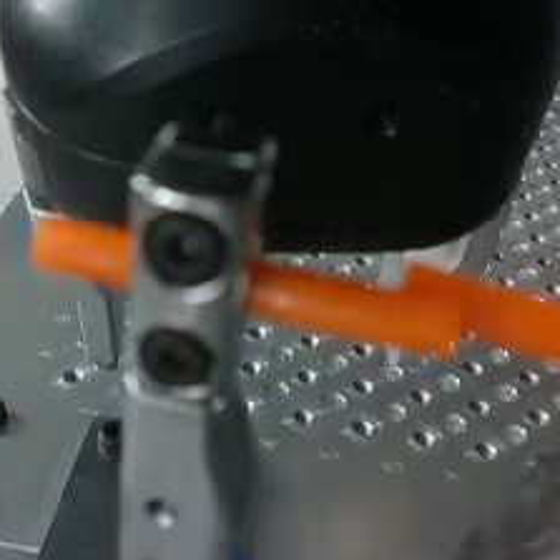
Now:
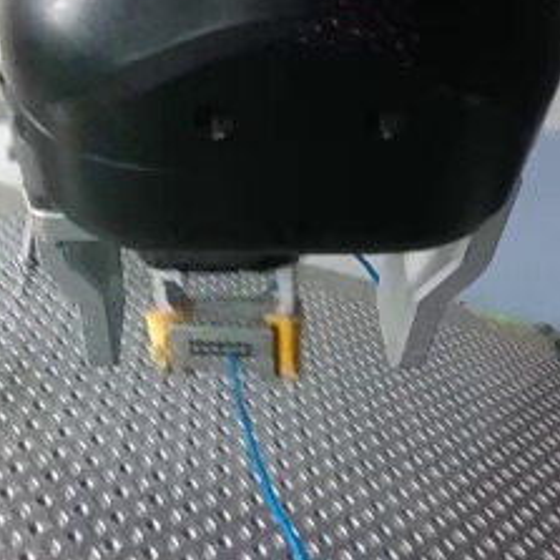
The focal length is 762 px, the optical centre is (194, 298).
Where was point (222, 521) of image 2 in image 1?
out of view
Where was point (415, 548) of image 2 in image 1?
out of view
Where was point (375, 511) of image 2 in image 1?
out of view
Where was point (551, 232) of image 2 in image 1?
out of view
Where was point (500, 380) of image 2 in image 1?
out of view
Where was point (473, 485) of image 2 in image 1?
out of view
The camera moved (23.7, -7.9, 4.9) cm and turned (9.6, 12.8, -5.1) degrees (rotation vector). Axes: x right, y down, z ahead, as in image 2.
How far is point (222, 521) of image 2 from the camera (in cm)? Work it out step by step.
Match in image 1: out of view, so can't triangulate
Depth: about 43.2 cm
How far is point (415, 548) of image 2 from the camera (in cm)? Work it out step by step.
Match in image 1: out of view, so can't triangulate
Depth: about 45.5 cm
